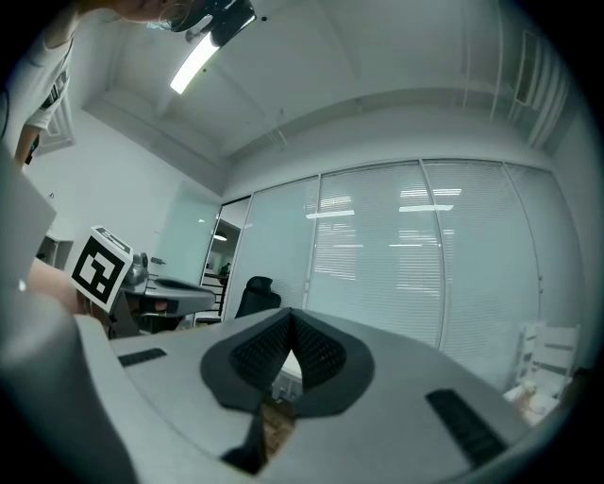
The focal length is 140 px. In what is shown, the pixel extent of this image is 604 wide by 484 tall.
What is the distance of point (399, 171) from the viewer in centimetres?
121.4

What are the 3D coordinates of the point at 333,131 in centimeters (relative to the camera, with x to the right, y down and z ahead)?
(53.6, -165.6, 185.7)

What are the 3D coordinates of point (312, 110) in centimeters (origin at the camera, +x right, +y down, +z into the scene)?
(21.8, -200.0, 175.2)

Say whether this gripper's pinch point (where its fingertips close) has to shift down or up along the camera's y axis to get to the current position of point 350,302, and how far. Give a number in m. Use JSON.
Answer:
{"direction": "down", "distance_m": 0.450}

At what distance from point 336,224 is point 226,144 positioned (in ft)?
9.22

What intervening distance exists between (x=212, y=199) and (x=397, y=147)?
3.07 meters

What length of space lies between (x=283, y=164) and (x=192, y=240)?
6.440 feet

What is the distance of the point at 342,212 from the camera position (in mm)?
1372

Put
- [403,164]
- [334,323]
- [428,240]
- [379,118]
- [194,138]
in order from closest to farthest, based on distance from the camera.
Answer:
[334,323], [428,240], [403,164], [379,118], [194,138]

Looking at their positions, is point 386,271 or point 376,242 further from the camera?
point 376,242

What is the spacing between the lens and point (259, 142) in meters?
2.47

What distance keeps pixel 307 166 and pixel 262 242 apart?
3.861 feet

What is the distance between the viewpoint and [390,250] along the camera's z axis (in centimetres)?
104.7

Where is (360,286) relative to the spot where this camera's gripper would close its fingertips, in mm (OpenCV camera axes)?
(501, 329, 959)

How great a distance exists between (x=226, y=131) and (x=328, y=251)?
2.88 metres

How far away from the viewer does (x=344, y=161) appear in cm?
156.8

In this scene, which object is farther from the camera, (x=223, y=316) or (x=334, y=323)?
(x=223, y=316)

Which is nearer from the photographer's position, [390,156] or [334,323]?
[334,323]

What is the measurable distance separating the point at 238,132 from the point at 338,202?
239.1cm

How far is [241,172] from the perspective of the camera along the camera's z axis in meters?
2.68

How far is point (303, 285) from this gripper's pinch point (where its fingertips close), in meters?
1.25

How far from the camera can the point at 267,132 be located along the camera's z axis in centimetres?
214.8

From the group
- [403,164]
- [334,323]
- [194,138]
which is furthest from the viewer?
[194,138]

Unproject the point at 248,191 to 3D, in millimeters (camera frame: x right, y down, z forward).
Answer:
(-845, -812, 2266)

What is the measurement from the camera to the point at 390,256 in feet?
3.38

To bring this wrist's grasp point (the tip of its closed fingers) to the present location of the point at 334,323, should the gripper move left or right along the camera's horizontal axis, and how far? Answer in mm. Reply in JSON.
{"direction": "right", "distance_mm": 30}

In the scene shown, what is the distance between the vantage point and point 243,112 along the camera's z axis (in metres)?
1.85
